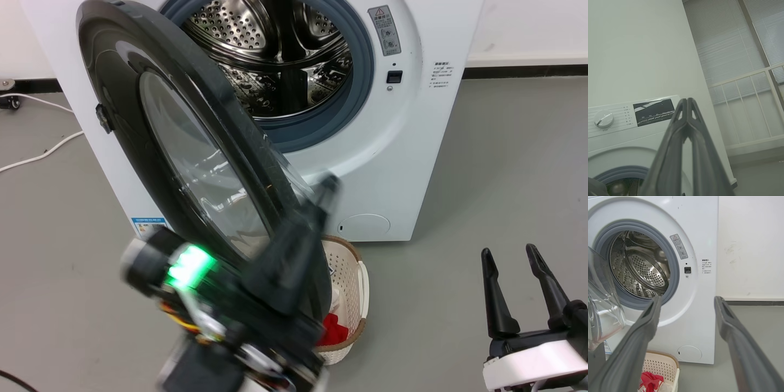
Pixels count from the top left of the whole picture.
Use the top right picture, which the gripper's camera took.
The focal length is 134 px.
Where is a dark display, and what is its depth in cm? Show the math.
Pixel: (653, 111)
Opposite edges: (652, 101), (656, 121)
Size in the image = √((656 - 652)² + (121 - 101)²) = 20 px
Physical size ≈ 8.1 cm
Depth = focal length · physical size / size in the image = 134 · 8.1 / 20 = 54.3 cm
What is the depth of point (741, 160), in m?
1.636
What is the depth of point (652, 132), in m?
0.479
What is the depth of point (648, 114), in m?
0.494
